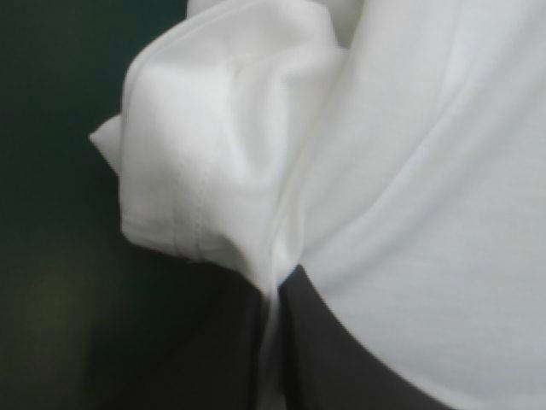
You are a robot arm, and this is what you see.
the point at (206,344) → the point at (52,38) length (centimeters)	11
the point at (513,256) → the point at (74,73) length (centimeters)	16
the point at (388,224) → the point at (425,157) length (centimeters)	3
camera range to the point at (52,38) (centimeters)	13
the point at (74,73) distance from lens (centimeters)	13
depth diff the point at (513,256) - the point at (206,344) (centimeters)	7
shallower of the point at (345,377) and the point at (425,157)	point at (345,377)
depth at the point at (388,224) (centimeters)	14
